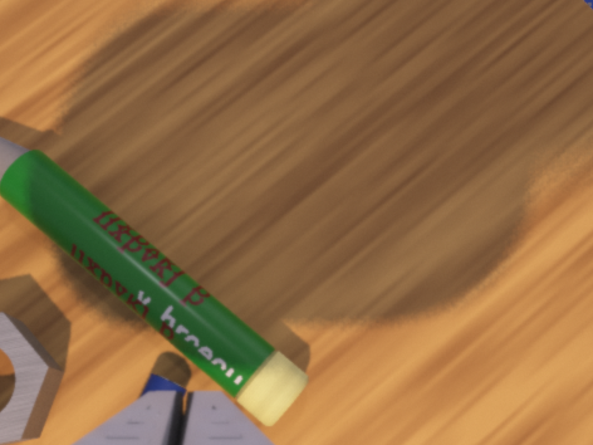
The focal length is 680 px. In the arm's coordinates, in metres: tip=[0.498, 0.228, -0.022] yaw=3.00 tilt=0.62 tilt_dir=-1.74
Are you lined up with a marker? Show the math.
Marker: at (142, 277)
Where the gripper would land if lowered vertically: (204, 420)
Error right in the image ≈ -0.015 m
Error up in the image ≈ 0.036 m
Image right, in the arm's axes = (cos(yaw), sin(yaw)) = (cos(3.00), sin(3.00)) = (-0.990, 0.141)
Image up, in the arm's axes = (-sin(yaw), cos(yaw)) = (-0.141, -0.990)
Move = error right × image right + error up × image up = -0.015 × (-0.990, 0.141) + 0.036 × (-0.141, -0.990) = (0.010, -0.038) m
New position = tip + move = (0.498, 0.228) + (0.010, -0.038) = (0.508, 0.190) m
Length of the move = √(0.010² + (-0.038)²) = 0.039 m
Lined up (within 0.02 m)? 0.039 ≥ 0.02, so no
